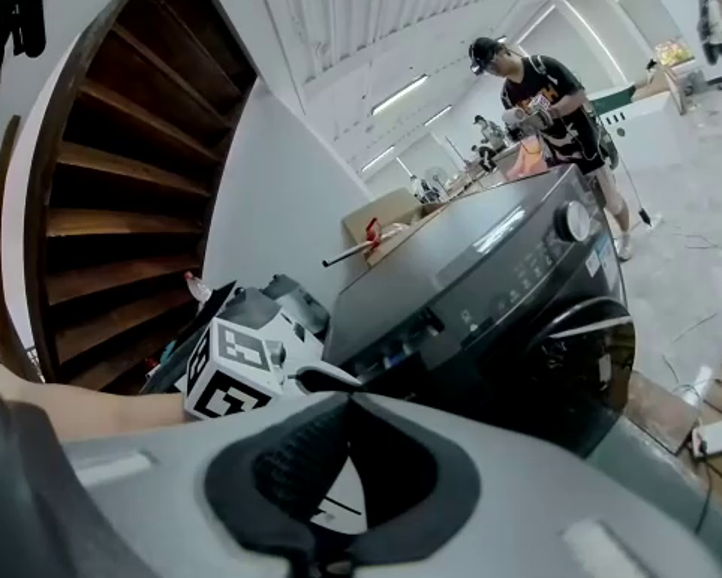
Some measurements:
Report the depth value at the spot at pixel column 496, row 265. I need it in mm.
approx. 302 millimeters
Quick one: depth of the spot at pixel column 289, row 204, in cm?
approx. 165.2 centimeters
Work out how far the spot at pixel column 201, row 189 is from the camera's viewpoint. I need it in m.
approx. 1.369 meters
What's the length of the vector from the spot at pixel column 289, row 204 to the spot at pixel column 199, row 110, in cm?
approx. 93.4 centimeters
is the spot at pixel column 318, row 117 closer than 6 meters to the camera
yes
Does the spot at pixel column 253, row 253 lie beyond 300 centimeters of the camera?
no
